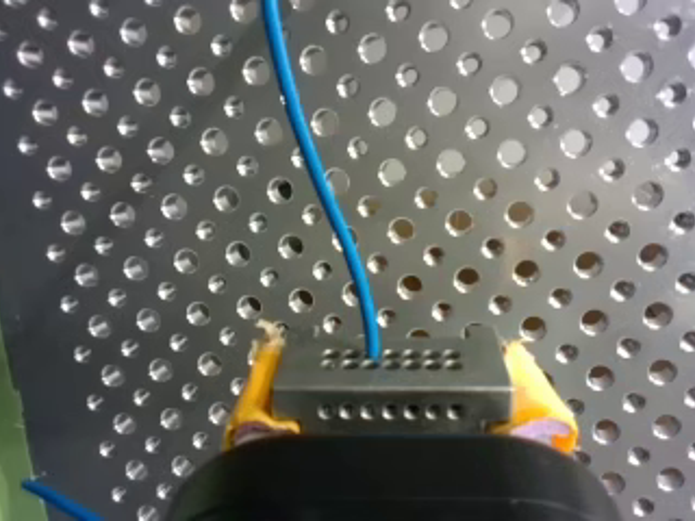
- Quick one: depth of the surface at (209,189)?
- ~23.5 cm
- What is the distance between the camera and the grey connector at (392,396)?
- ~10.9 cm
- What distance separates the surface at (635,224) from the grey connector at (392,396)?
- ~13.7 cm
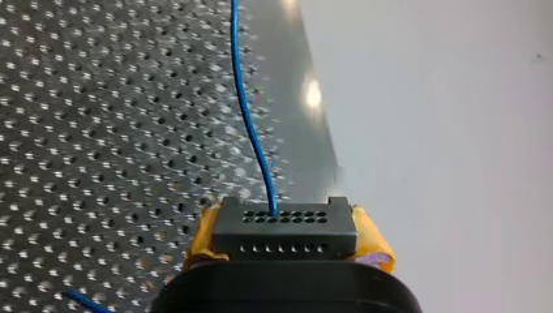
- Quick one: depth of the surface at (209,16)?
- ~36.6 cm
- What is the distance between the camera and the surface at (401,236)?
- ~38.4 cm
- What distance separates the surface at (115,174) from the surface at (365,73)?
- ~25.3 cm
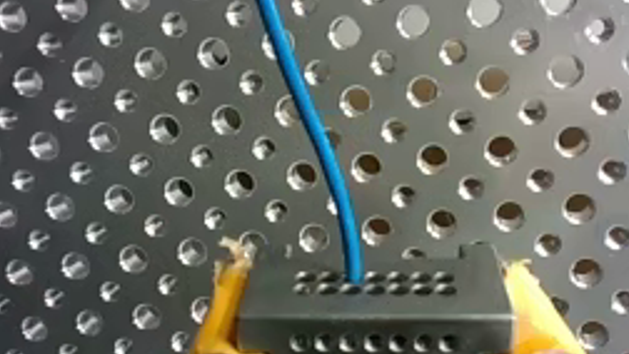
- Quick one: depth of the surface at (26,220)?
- ~25.0 cm
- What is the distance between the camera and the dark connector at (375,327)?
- ~10.8 cm
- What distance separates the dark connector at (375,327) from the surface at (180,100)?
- ~14.0 cm
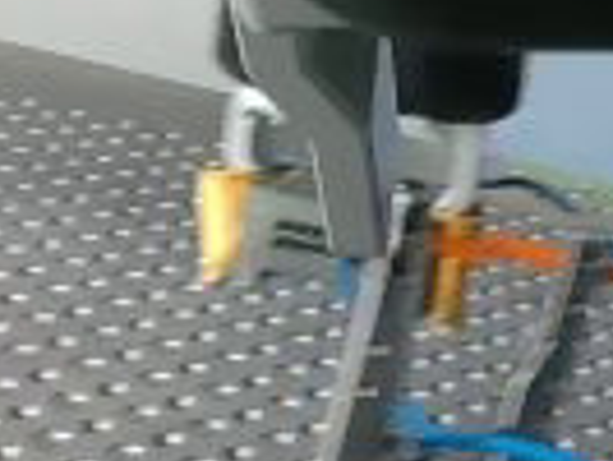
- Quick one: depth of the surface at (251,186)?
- ~33.7 cm
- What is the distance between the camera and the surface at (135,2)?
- ~113.0 cm
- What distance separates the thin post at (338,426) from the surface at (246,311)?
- ~28.9 cm
